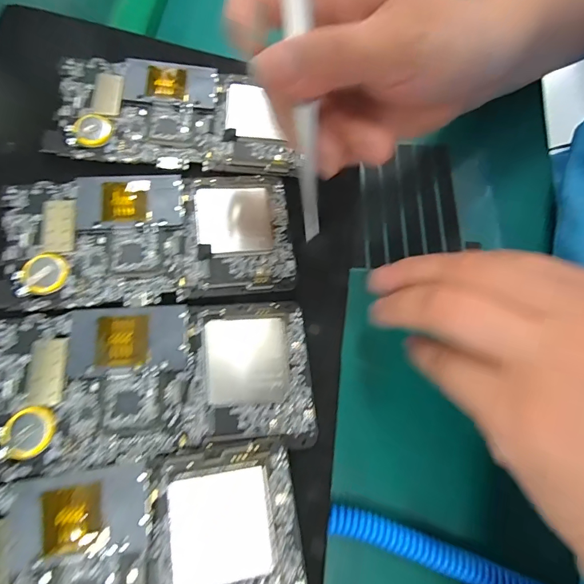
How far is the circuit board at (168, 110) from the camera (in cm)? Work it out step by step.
Edges: (43, 136), (296, 166)
Actual size: about 15.8 cm
Apparent size = sqrt((296 - 43)^2 + (166 - 136)^2) = 255 px
Focal length: about 390 px
Depth = focal length * actual size / apparent size = 390 * 15.8 / 255 = 24.2 cm
